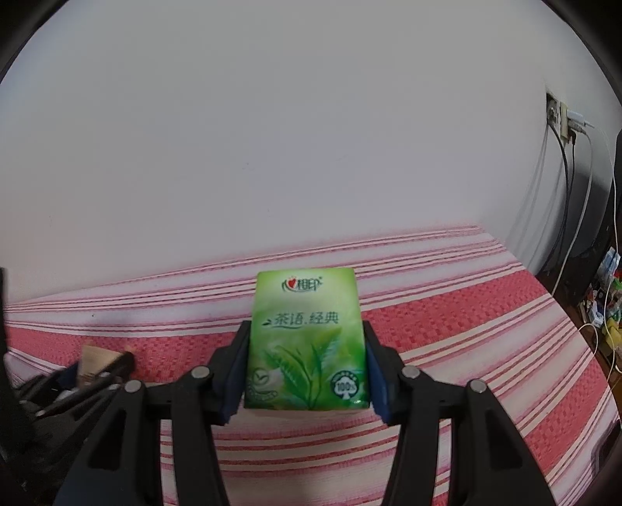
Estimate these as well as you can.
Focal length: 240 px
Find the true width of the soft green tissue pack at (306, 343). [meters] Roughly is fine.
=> Best guess: 0.05 m.
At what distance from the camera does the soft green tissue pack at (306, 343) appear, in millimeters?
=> Around 95 mm.
